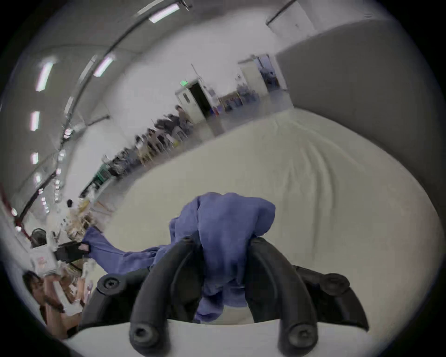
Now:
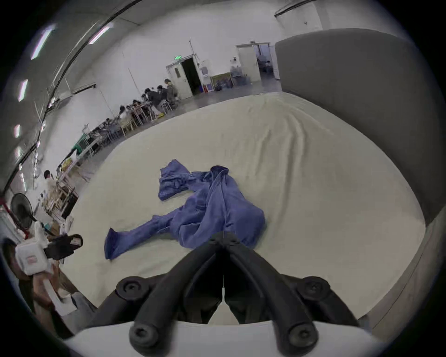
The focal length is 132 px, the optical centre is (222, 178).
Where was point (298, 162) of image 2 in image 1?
[323, 223]
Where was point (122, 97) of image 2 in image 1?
[136, 126]
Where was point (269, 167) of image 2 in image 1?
[290, 234]
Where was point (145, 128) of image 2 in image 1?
[164, 159]
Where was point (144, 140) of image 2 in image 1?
[159, 182]
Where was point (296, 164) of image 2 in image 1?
[321, 226]
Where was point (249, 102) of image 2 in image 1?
[262, 129]
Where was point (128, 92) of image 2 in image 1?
[141, 121]
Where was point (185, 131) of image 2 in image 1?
[198, 175]
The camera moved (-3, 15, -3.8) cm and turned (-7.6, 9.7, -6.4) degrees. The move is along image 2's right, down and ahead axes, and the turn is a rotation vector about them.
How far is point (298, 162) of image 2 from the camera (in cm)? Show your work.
Same point in image 1: (323, 223)
Lens distortion: too large to triangulate
Depth by eye: about 35.4 cm
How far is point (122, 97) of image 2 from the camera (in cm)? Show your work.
Same point in image 1: (136, 126)
Lens distortion: too large to triangulate
Depth by eye: about 513.3 cm
